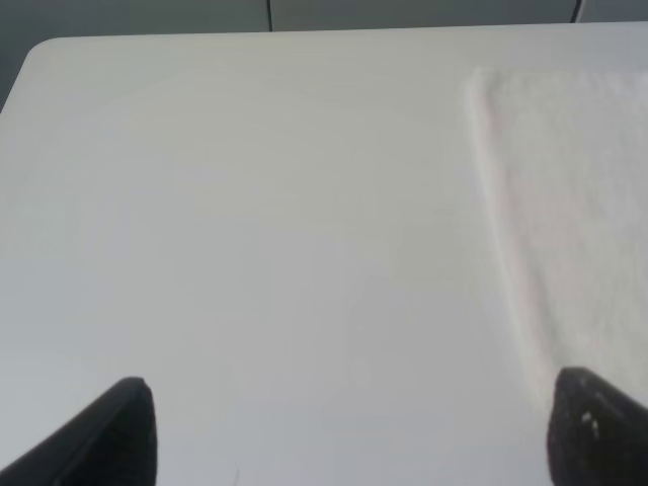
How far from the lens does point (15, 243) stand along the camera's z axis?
45.4 cm

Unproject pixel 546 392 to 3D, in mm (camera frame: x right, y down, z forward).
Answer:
(133, 90, 381)

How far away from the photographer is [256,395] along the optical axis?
37.7 centimetres

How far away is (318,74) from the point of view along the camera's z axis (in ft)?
1.960

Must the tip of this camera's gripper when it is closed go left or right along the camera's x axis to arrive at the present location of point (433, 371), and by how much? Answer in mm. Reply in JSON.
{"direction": "right", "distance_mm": 63}

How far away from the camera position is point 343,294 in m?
0.428

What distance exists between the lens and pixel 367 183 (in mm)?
501

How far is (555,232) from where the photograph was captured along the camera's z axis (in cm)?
45.6

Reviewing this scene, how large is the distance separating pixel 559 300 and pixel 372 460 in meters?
0.172

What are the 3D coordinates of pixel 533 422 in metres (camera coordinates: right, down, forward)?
(0.121, 0.105, 0.368)

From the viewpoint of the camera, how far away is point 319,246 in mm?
457

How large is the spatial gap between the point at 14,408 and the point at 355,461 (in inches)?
8.12

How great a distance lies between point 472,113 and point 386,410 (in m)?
0.296

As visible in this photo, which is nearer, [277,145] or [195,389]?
[195,389]

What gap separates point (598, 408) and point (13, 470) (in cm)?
9.0

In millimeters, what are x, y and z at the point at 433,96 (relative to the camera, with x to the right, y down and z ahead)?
(97, -140, 576)

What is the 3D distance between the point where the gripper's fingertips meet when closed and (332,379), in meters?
0.267

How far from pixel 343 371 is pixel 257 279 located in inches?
3.70

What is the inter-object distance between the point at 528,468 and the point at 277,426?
0.474ft

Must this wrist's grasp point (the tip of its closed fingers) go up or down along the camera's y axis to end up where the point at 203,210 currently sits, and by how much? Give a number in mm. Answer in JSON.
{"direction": "up", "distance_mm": 59}

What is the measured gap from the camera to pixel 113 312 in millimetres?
416

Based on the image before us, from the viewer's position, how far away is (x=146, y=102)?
1.847ft

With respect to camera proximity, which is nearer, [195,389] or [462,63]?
[195,389]

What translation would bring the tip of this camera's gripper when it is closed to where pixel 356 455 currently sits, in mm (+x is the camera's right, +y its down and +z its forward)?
(12, 89, 230)
